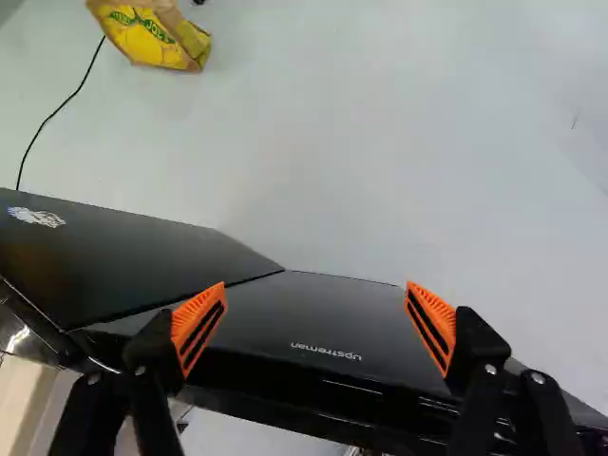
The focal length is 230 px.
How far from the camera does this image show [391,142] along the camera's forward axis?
96.9 cm

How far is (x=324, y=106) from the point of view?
102.2 centimetres

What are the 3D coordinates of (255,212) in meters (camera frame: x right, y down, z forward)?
(-0.266, -0.119, 1.034)

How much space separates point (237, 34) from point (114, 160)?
90.2 centimetres

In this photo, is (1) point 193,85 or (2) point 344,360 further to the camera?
(1) point 193,85

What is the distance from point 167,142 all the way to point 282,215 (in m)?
0.71

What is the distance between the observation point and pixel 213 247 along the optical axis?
2.352 feet

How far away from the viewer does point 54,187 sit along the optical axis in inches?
47.23

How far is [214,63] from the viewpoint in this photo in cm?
112.1

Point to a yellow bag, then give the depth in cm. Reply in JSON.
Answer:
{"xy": [156, 36], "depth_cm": 99.6}

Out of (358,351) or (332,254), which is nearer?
(358,351)

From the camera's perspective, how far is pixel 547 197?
0.87 metres

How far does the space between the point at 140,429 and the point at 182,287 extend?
0.33 meters

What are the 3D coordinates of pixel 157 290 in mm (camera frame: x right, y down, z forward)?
(-226, 75, 325)

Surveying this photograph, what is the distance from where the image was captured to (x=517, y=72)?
91.3cm

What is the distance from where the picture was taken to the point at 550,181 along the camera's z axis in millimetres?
871

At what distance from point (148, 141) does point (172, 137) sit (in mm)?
137

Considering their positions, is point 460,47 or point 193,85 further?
point 193,85
